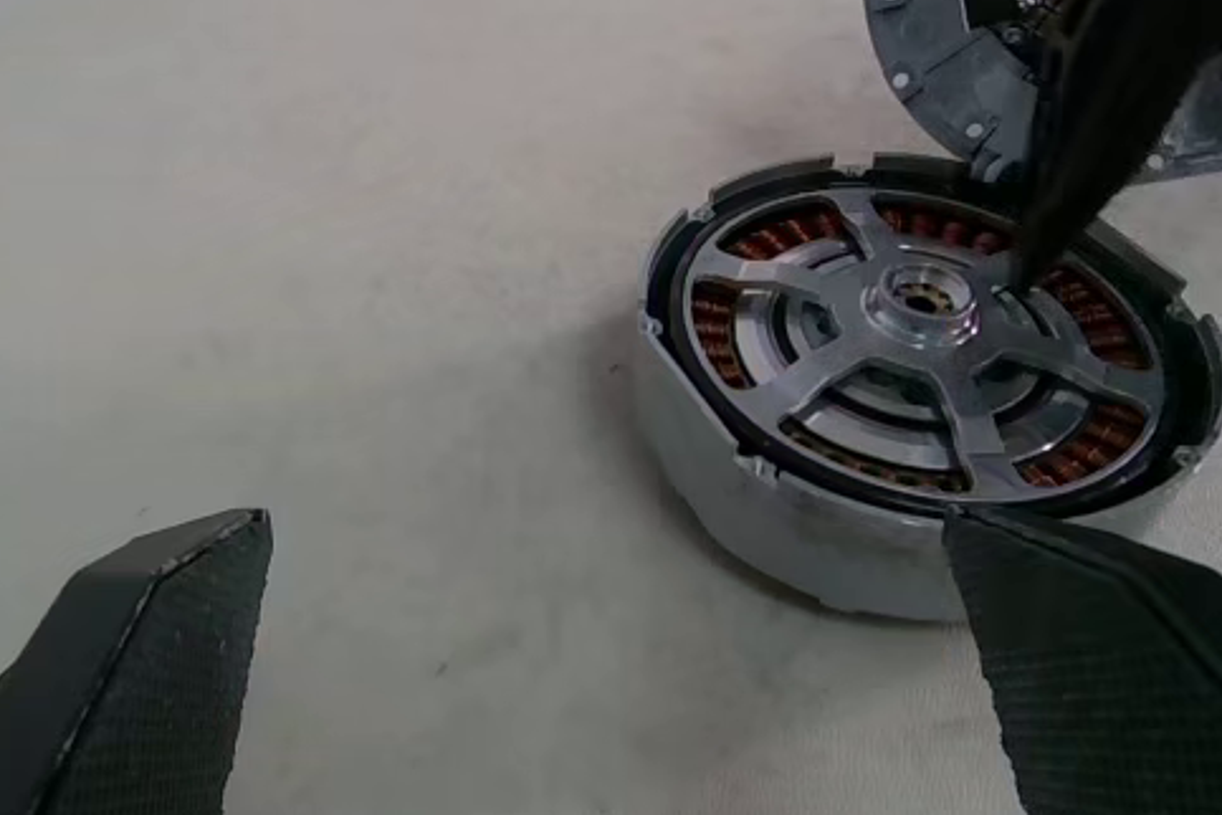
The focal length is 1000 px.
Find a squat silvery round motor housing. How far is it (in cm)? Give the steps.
Position in the image: (846, 375)
Edges: (646, 280), (1166, 499)
Apparent span = sqrt((1166 - 646)**2 + (499 - 280)**2) = 564 px
Real span ~ 7.5 cm
Distance = focal length * real span / apparent span = 1000 * 7.5 / 564 = 13.3 cm
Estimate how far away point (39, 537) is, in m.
0.15
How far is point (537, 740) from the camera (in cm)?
12.7
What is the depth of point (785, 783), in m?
0.12
